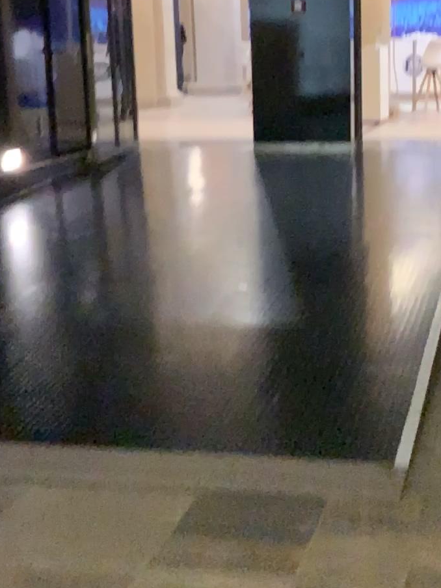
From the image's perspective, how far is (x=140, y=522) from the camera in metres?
3.35

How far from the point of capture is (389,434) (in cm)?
374

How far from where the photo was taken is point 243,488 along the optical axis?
11.7ft

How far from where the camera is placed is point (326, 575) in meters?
2.98

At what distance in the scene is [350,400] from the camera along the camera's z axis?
4.03m

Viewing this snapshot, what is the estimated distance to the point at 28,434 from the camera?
420 cm

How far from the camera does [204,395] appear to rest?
421 centimetres

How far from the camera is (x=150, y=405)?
420cm
